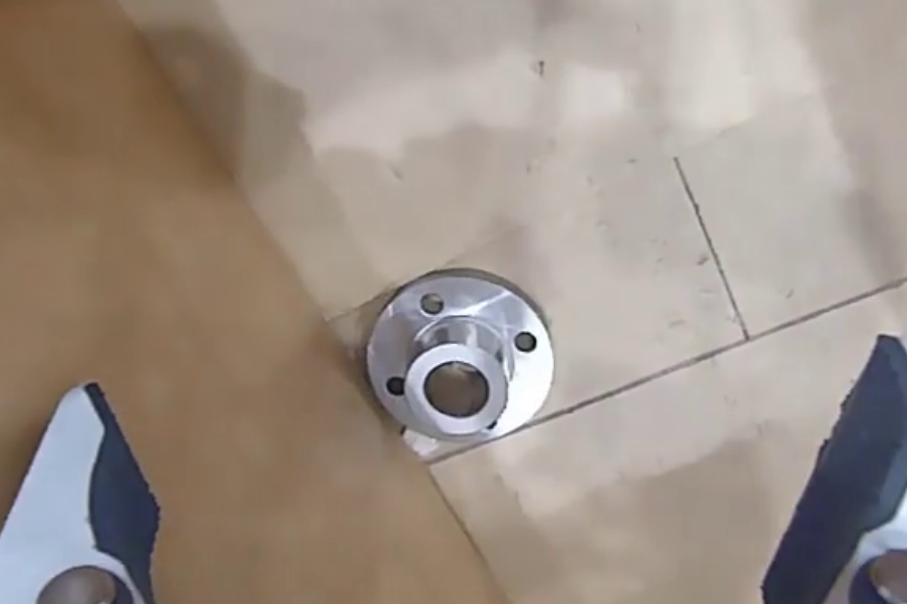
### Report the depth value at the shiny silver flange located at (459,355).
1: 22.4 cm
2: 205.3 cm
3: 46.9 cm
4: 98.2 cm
1

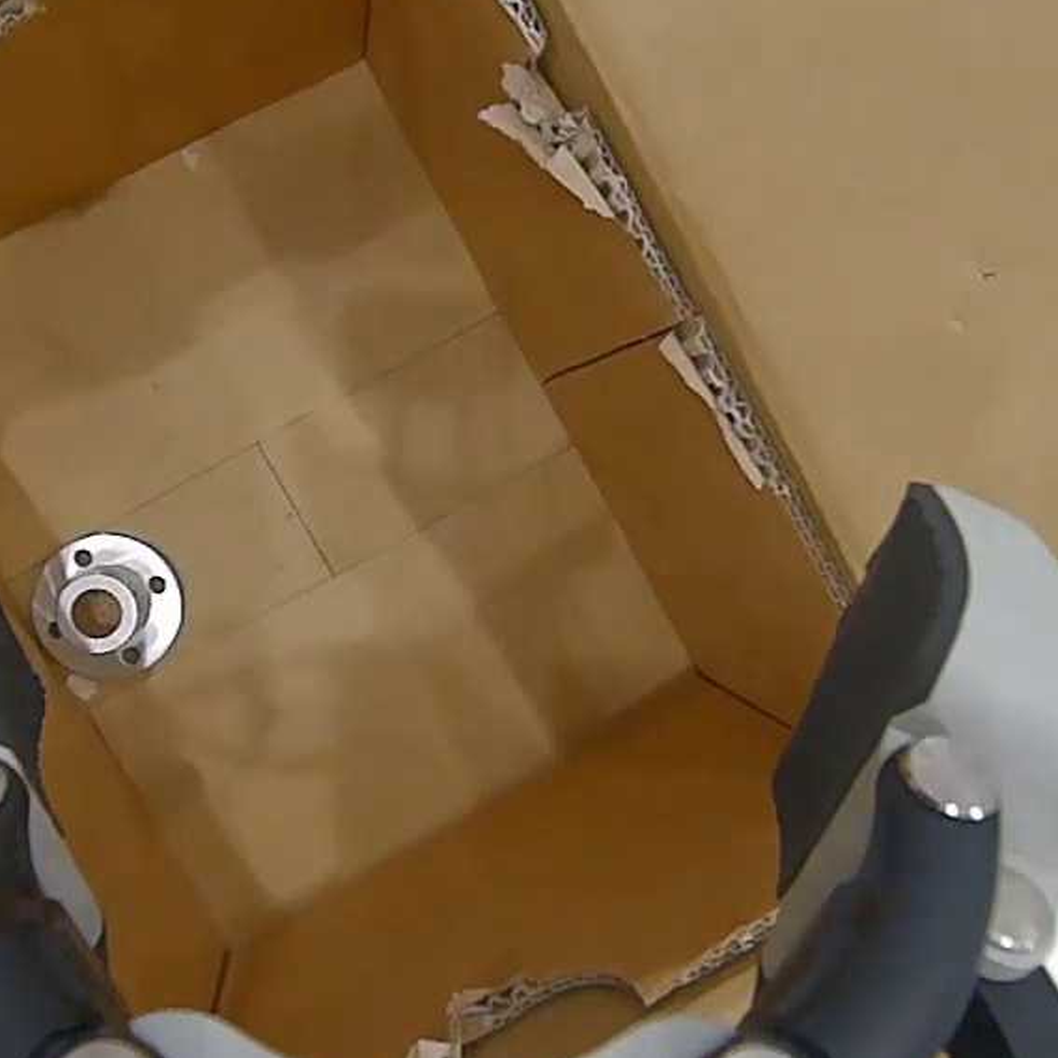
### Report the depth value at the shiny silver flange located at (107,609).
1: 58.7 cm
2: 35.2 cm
2

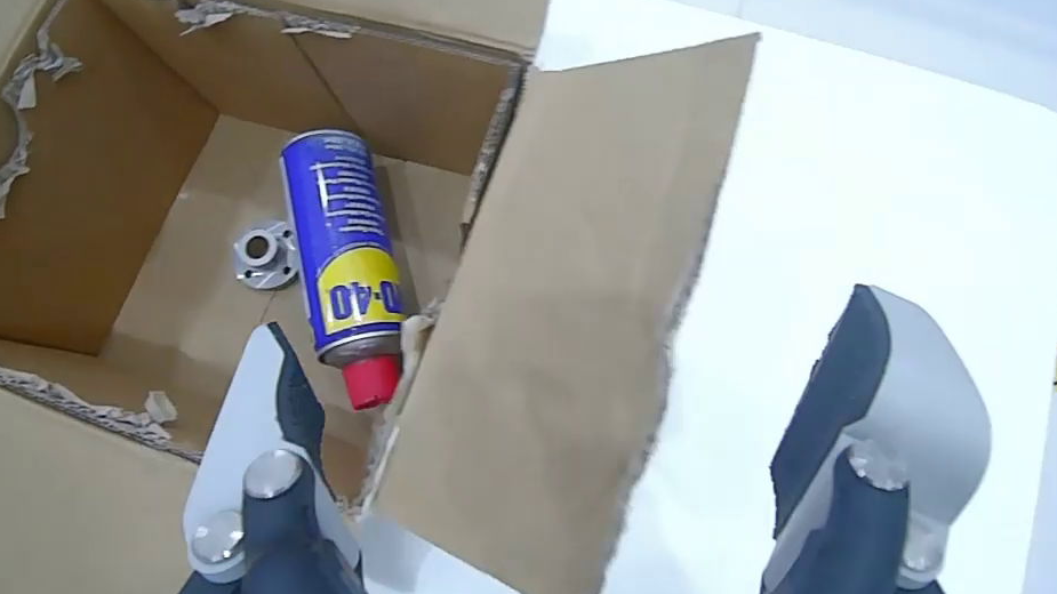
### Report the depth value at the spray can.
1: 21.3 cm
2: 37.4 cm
2

